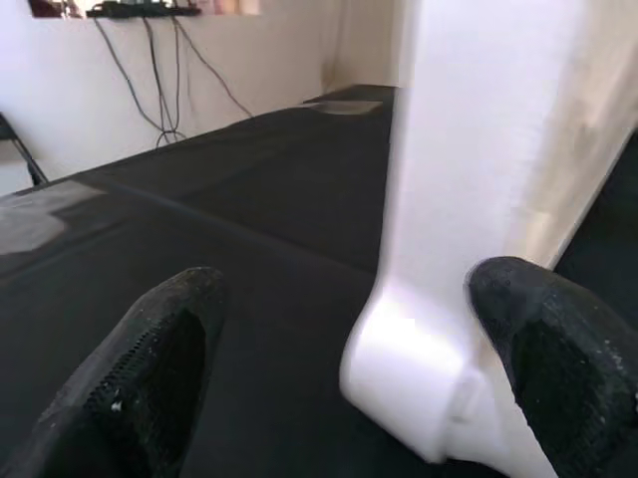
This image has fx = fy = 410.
Input: Taking depth into account, what's the distance between point 394,338 and point 559,420? Reply in plain English.
Output: Around 9.7 cm.
Input: which is nearer, point 113,173 or point 388,425
Reply in plain English.
Output: Point 388,425.
Input: what is distance of point 559,420 to the camera
Reply in plain English.
Output: Its depth is about 7.0 cm.
Input: Out of point 558,53 and point 394,338, which one is the farther away? Reply in plain English.
Output: My answer is point 394,338.
Input: Depth reading at point 548,119? Reply in plain English.
Output: Somewhere near 10.4 cm.
Input: Give me the depth of point 494,108. Reply in plain English.
Output: Close to 10.9 cm.
